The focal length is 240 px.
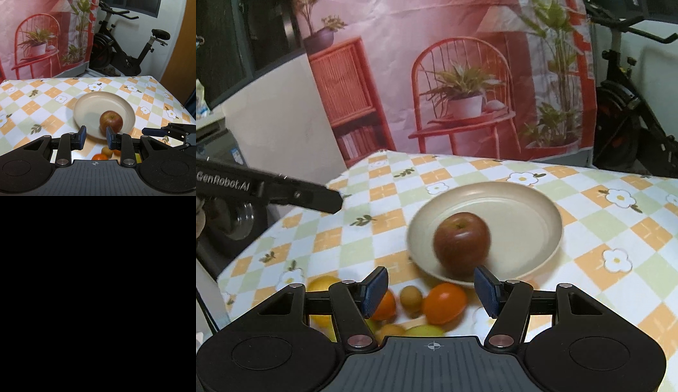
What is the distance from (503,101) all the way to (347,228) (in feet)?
2.671

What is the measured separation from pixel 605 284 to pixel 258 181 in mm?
305

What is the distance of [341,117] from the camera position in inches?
32.11

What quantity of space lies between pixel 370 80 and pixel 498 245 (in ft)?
2.496

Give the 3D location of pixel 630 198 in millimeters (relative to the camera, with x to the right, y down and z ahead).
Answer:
(313, -4, 295)

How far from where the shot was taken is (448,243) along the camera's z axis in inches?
9.04

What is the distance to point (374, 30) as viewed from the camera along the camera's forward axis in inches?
27.26

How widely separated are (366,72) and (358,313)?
87.4cm

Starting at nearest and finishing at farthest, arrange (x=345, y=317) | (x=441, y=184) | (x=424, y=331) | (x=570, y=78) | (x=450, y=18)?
1. (x=345, y=317)
2. (x=424, y=331)
3. (x=441, y=184)
4. (x=450, y=18)
5. (x=570, y=78)

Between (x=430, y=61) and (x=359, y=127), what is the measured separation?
0.361 m

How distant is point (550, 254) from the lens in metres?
0.223

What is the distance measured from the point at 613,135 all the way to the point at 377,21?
1221 mm

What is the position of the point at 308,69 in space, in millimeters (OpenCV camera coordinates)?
(-616, -631, 936)

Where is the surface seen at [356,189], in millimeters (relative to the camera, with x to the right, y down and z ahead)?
(-177, -16, 513)

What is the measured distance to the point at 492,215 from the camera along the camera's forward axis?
0.327 metres

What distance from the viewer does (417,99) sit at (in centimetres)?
85.5

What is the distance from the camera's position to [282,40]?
0.931 meters

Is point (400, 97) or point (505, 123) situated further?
point (505, 123)

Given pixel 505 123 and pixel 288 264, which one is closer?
pixel 288 264

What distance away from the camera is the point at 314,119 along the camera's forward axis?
1061 millimetres

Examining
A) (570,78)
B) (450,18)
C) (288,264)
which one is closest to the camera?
(288,264)

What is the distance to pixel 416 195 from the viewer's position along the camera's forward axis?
0.436 meters

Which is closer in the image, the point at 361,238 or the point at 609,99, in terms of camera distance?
the point at 361,238
